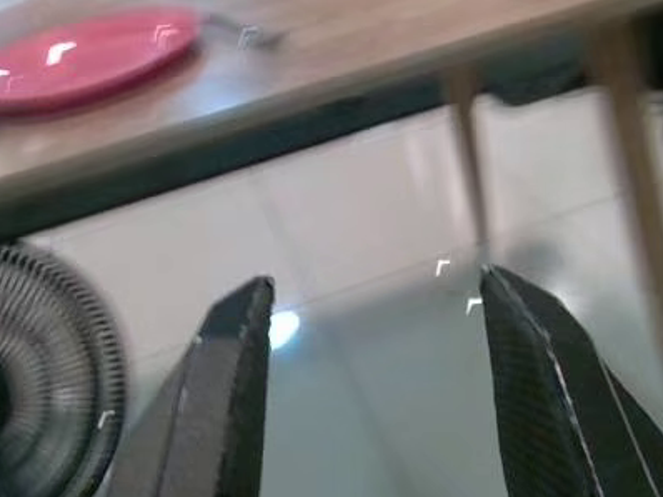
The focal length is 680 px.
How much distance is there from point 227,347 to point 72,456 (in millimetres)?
644

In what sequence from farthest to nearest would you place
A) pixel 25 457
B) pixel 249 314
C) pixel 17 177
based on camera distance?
pixel 25 457, pixel 17 177, pixel 249 314

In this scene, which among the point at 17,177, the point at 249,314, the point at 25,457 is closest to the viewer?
the point at 249,314

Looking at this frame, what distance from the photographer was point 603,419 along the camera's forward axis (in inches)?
2.96

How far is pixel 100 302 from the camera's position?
0.670 metres

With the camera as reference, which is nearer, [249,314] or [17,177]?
[249,314]

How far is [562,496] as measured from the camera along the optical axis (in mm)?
73

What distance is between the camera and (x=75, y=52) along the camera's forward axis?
0.609m

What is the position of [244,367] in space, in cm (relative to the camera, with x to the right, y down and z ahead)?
(-1.1, 1.5, 8.6)

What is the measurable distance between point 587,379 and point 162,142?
16.63 inches

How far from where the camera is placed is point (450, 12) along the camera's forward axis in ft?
1.876

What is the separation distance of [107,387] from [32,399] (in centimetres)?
6.9

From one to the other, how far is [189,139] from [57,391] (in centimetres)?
33.0

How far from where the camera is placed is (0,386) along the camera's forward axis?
63.7 cm

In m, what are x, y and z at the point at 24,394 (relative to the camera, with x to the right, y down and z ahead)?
(-0.295, 0.139, 0.646)

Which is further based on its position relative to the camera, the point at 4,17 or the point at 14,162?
the point at 4,17

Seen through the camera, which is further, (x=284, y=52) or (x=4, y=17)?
(x=4, y=17)

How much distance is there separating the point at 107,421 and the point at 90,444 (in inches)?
1.02

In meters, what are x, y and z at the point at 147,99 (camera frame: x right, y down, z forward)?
(-0.145, -0.118, 0.521)

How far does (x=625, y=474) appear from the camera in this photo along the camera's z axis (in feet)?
0.231

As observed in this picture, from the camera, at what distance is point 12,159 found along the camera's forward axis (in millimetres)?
478

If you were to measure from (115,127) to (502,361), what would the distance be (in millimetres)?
447

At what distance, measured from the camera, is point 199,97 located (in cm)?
50.7
